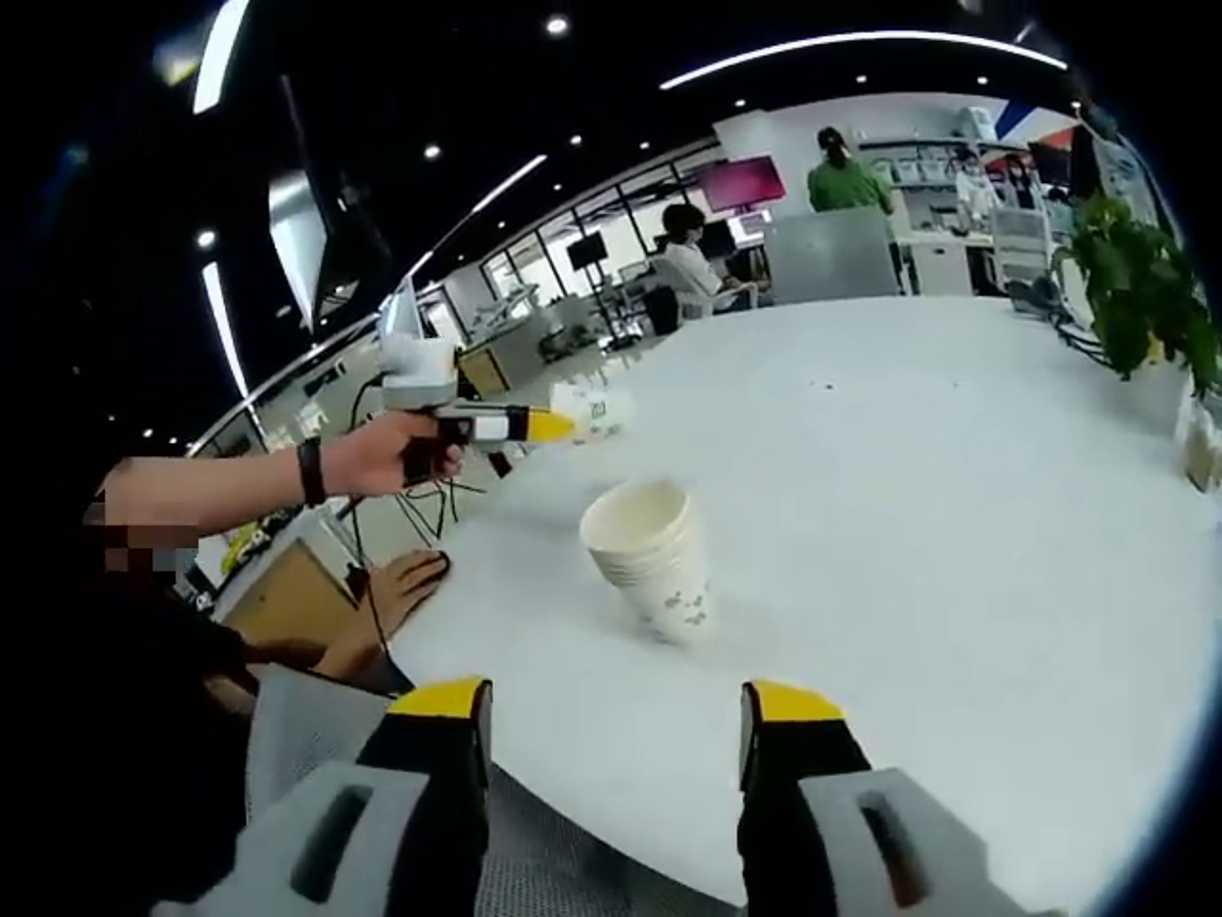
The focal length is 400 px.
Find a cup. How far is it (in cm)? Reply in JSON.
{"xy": [642, 554], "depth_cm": 23.2}
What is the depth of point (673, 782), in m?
0.199
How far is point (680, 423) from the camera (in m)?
0.608
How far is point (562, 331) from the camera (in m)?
5.108
